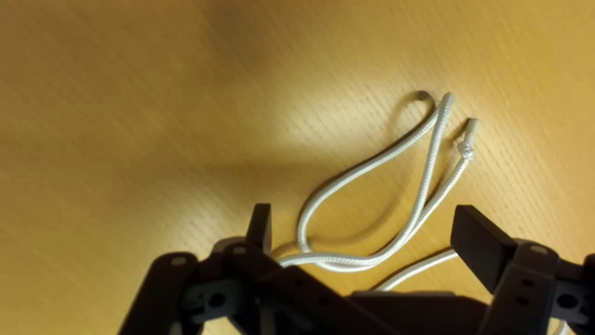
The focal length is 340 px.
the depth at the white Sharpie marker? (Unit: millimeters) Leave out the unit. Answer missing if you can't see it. missing
